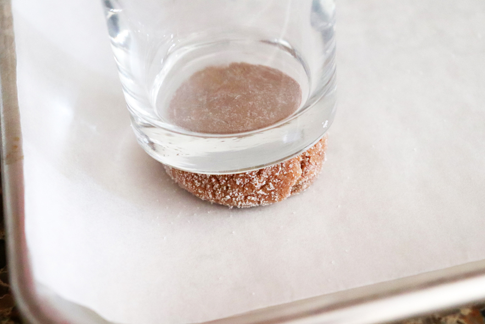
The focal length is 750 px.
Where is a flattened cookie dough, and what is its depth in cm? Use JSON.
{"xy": [256, 180], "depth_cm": 22.8}
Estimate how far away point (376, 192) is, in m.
0.237
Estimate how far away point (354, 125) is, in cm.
26.1
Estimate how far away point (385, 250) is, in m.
0.218
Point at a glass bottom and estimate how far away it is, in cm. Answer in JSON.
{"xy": [240, 143], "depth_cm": 21.4}
